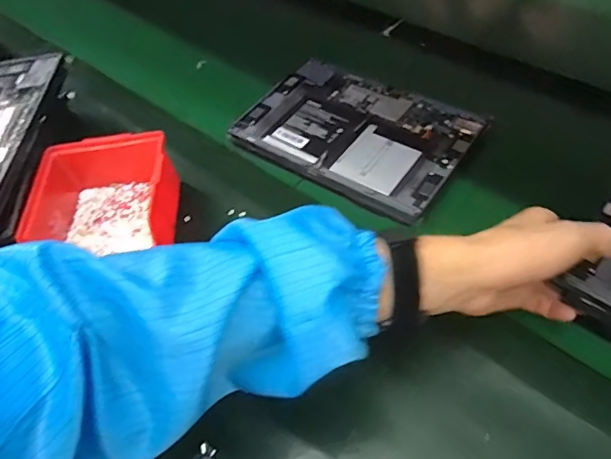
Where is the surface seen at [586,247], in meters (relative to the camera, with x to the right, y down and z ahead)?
(0.185, 0.012, 0.310)

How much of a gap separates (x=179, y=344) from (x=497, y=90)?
1.668ft

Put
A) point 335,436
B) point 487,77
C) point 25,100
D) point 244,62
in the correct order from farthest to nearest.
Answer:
point 244,62 → point 487,77 → point 25,100 → point 335,436

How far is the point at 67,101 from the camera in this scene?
2.087 ft

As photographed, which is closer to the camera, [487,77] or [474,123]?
[474,123]

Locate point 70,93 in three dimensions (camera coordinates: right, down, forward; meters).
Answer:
(-0.291, -0.169, 0.632)

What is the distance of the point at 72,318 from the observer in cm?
24.5

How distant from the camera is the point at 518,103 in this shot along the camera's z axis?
22.69 inches

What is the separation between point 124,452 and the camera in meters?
0.28

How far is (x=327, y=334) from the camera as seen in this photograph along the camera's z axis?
267 mm

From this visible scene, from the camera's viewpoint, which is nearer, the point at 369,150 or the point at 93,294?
the point at 93,294

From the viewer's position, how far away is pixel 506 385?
0.37m

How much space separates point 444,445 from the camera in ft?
1.16

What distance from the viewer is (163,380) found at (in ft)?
0.89

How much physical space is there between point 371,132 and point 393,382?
283mm

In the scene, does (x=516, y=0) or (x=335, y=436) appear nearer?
(x=335, y=436)

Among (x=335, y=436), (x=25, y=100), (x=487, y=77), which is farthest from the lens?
(x=487, y=77)

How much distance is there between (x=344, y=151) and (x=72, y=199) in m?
0.30

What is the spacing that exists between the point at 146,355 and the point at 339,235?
127 mm

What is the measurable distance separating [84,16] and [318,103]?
650 millimetres

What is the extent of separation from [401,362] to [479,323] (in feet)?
0.24

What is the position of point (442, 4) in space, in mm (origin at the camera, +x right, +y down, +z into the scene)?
(352, -577, 1235)

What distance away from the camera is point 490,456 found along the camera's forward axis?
0.34 metres
